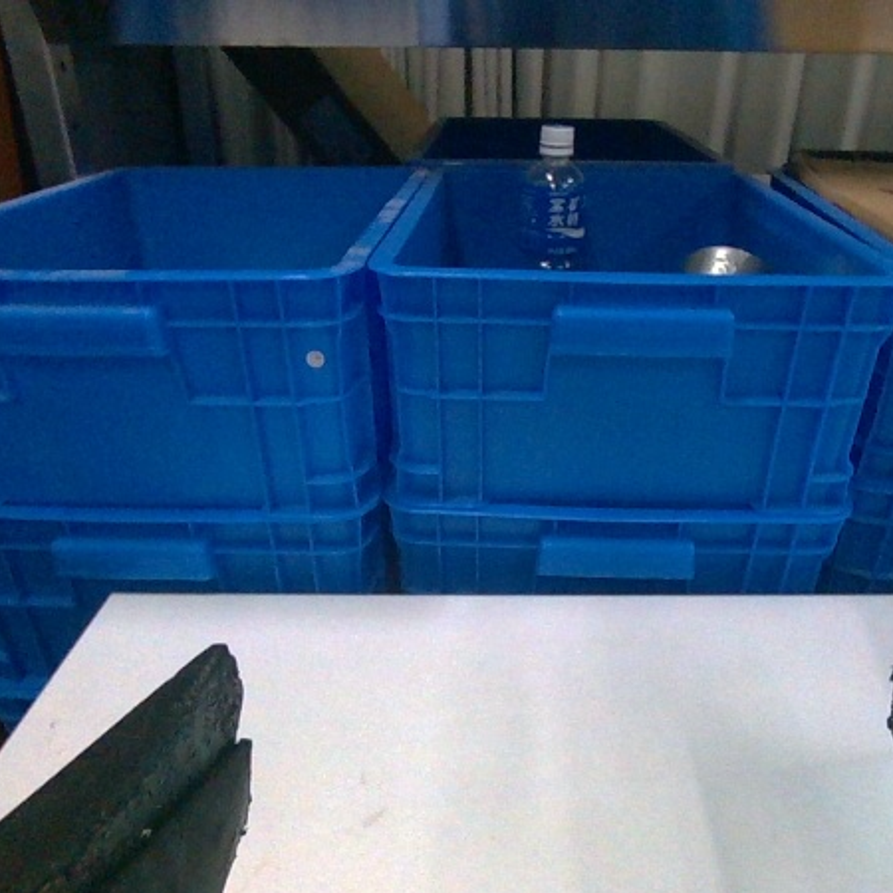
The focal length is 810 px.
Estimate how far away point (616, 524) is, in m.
0.536
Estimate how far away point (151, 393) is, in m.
0.474
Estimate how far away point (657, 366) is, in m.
0.480
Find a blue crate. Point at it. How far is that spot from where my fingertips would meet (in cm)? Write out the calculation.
Where the fingertips would meet: at (574, 674), depth: about 10.0 cm
Blue crate: at (628, 382), depth: about 48.6 cm
Ahead = object depth - fingertip depth = 48.6 - 10.0 = 38.6 cm
Right of the fingertips: about 6.6 cm
Down from the fingertips: about -9.0 cm
Total distance = sqrt(ahead^2 + right^2 + down^2) = sqrt(38.6^2 + 6.6^2 + (-9.0)^2) = 40.2 cm
